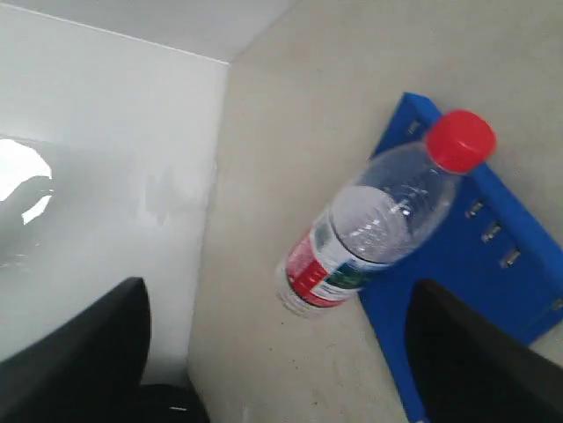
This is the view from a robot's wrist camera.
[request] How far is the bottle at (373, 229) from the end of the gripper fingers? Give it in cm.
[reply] The gap is 16.8 centimetres.
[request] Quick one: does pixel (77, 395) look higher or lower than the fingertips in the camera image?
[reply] Pixel (77, 395) is lower in the camera image.
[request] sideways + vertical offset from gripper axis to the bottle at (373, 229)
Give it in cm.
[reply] Move 6.2 centimetres right and 4.6 centimetres down.
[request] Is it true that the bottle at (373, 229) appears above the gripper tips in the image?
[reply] Yes.
